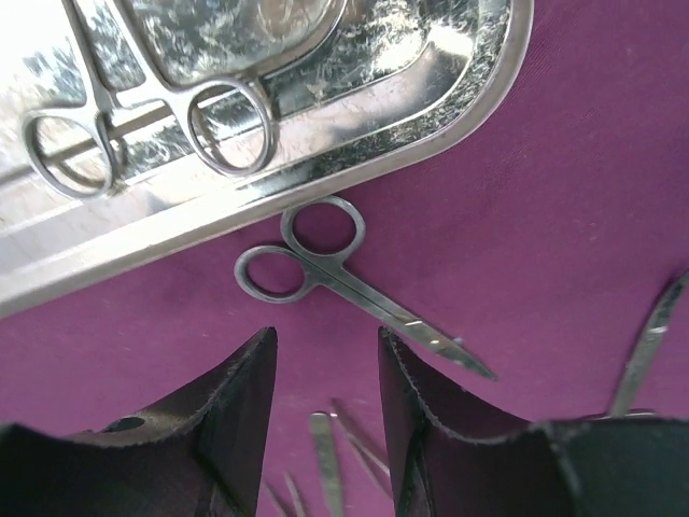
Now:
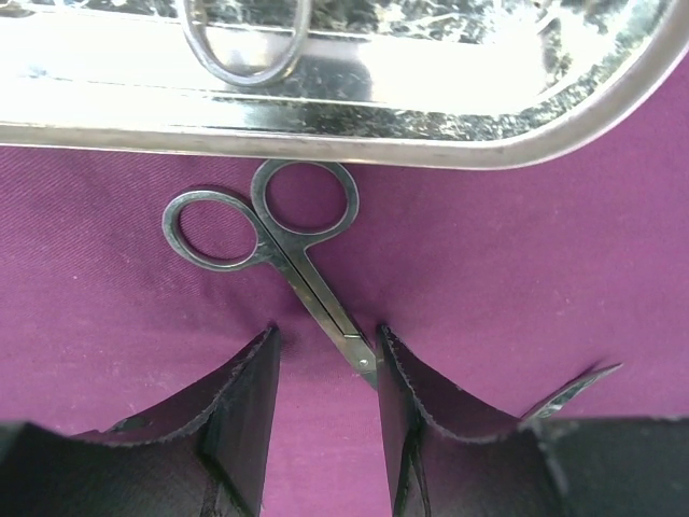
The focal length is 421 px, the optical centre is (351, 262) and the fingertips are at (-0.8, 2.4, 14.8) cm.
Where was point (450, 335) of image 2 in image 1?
[499, 292]
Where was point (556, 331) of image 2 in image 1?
[600, 255]
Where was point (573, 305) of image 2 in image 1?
[602, 226]
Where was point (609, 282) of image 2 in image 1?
[627, 193]
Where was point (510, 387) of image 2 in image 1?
[594, 321]
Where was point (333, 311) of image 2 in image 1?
[388, 307]
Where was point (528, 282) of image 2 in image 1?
[543, 222]
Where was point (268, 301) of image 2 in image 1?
[335, 313]
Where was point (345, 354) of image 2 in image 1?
[417, 337]
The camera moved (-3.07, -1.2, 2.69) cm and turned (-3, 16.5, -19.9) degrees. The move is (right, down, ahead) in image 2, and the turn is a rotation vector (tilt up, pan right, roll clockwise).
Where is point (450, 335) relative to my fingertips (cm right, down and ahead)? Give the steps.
In image 1: (499, 292)
Lens distortion: small
With the camera's turn undone = (499, 292) rotated by (3, -16.5, 19.9) degrees = (360, 295)
Disparity in x = 360 - 450 = -90 px
Pixels from centre = 360 - 351 = 9 px
Depth = (focal length * move right - pixels from centre * move ahead) / disparity = (421 * (-3.07) - 9 * 2.69) / (-90) = (-1292.47 - 24.21) / (-90) = -1316.68 / (-90) = 14.6 cm
Right of the camera = (x - centre x) * depth / focal length = (450 - 351) * 14.6 / 421 = 3.4 cm
Down from the camera = (y - centre y) * depth / focal length = (335 - 262) * 14.6 / 421 = 2.5 cm
From the fingertips = (right, down, depth) - fingertips = (3.4, 2.5, 14.6) - (-0.8, 2.4, 14.8) = (4.2, 0.1, -0.2) cm
If I closed now, would that point be between the fingertips? maybe
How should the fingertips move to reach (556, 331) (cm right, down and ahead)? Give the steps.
In image 1: (600, 255)
Lens distortion: small
With the camera's turn undone = (600, 255) rotated by (3, -16.5, 19.9) degrees = (451, 291)
Disparity in x = 451 - 556 = -105 px
Pixels from centre = 451 - 351 = 100 px
Depth = (focal length * move right - pixels from centre * move ahead) / disparity = (421 * (-3.07) - 100 * 2.69) / (-105) = (-1292.47 - 269) / (-105) = -1561.47 / (-105) = 14.9 cm
Right of the camera = (x - centre x) * depth / focal length = (556 - 351) * 14.9 / 421 = 7.3 cm
Down from the camera = (y - centre y) * depth / focal length = (331 - 262) * 14.9 / 421 = 2.4 cm
From the fingertips = (right, down, depth) - fingertips = (7.3, 2.4, 14.9) - (-0.8, 2.4, 14.8) = (8.1, 0.0, 0.1) cm
If I closed now, would that point be between the fingertips? no
